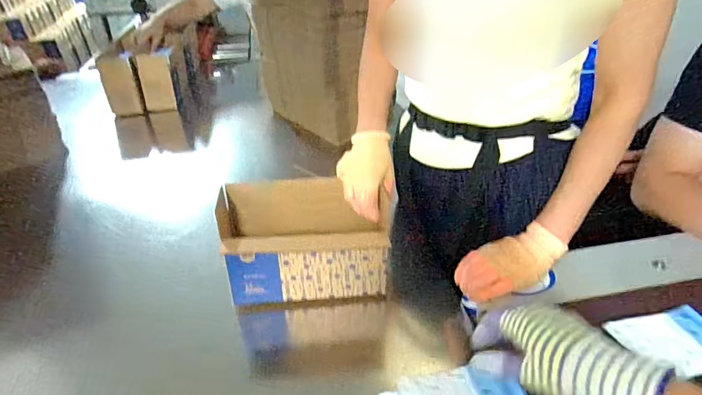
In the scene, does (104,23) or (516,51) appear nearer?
(516,51)

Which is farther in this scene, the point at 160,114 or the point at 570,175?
the point at 160,114

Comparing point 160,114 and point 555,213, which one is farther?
point 160,114

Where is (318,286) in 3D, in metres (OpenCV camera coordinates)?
(-0.051, 0.138, 0.679)

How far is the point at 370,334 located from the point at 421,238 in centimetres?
18.7

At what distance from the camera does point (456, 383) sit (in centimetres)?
50.1

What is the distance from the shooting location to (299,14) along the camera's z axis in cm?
106.0

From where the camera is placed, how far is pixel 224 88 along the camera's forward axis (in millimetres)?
2116

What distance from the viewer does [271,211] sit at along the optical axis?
0.703 metres

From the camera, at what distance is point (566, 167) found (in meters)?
0.631

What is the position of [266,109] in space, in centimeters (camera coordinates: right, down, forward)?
(-28.1, -29.2, 145.8)

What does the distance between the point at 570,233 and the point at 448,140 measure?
21.9cm

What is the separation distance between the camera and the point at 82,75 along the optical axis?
1842 millimetres

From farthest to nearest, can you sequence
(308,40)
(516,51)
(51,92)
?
(51,92) > (308,40) > (516,51)

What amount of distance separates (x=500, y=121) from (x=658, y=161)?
38.6 centimetres

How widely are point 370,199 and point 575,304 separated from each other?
1.010ft

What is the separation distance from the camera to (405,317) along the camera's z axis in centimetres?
75.7

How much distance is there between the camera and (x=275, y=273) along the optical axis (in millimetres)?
664

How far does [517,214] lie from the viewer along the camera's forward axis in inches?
25.64

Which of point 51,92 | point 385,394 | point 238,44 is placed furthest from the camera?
point 238,44

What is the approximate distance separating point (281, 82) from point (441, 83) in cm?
70.6

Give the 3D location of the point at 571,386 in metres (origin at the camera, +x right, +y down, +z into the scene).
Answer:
(0.179, 0.154, 0.356)

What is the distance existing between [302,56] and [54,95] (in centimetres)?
119.6
